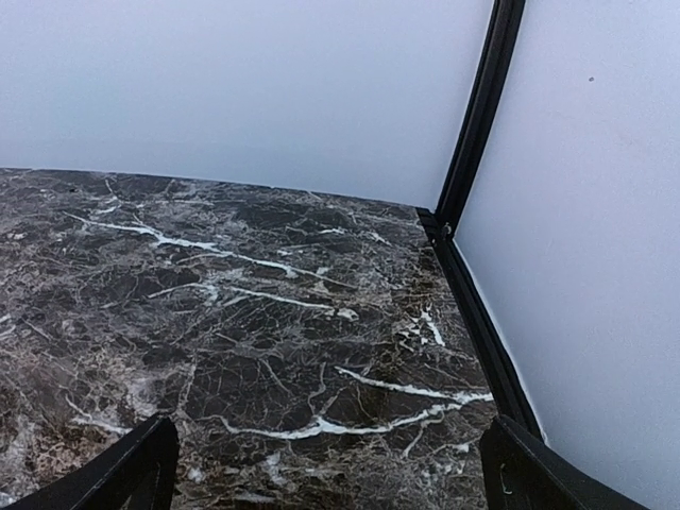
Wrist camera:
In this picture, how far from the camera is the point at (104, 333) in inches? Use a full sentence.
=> The distance from the camera to the point at (104, 333) is 8.8 in.
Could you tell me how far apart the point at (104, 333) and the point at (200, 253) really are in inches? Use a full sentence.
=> Measured point to point, the point at (104, 333) and the point at (200, 253) are 4.7 in apart.
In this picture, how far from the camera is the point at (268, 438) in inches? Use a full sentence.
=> In this image, the depth of the point at (268, 438) is roughly 7.5 in.
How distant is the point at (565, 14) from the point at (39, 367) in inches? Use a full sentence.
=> The straight-line distance between the point at (39, 367) and the point at (565, 14) is 21.7 in.
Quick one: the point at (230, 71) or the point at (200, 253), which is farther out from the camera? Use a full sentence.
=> Of the point at (200, 253) and the point at (230, 71), the one with the larger depth is the point at (230, 71).
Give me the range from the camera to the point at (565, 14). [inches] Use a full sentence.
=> The distance between the lens and the point at (565, 14) is 10.3 in.
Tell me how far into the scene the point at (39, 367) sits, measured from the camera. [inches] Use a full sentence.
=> The depth of the point at (39, 367) is 7.3 in.
